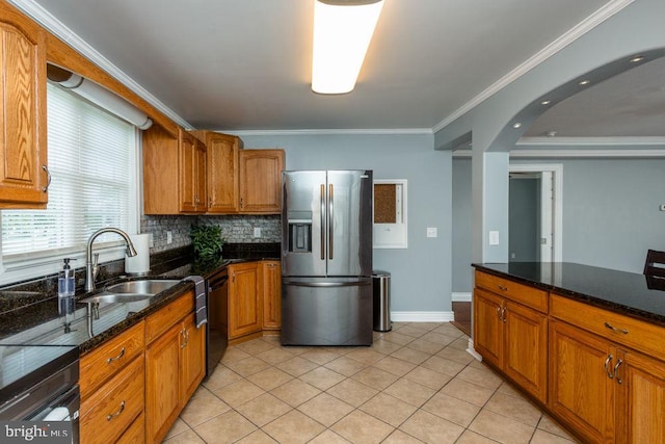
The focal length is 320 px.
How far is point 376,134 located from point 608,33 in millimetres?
2531

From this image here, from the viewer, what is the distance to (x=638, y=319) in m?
1.49

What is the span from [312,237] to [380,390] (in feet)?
4.94

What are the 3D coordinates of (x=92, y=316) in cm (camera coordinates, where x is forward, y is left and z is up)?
(149, 110, -44)

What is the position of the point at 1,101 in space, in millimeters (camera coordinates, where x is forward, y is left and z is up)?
(1205, 1234, 450)

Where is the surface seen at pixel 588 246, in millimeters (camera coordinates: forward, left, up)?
(4770, -3781, -368)

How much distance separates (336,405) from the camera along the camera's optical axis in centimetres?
229

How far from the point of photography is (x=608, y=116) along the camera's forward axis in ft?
11.7

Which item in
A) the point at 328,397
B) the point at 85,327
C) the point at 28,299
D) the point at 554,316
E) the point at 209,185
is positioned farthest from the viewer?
the point at 209,185

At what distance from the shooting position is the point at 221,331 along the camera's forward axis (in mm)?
2953

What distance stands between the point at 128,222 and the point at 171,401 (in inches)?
63.8

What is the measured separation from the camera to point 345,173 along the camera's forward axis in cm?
327

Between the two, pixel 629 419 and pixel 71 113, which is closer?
pixel 629 419

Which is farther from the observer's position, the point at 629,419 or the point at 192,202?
the point at 192,202

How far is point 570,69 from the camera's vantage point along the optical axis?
2.00m

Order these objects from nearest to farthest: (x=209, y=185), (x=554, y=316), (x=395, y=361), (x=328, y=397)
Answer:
(x=554, y=316) → (x=328, y=397) → (x=395, y=361) → (x=209, y=185)

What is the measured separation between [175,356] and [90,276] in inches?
28.9

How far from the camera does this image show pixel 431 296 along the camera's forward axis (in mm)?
4141

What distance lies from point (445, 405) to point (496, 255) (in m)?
1.37

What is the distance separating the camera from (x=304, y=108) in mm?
3297

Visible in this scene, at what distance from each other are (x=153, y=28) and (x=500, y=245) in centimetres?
309

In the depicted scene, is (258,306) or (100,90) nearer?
(100,90)

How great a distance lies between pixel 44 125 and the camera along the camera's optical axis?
1.41m
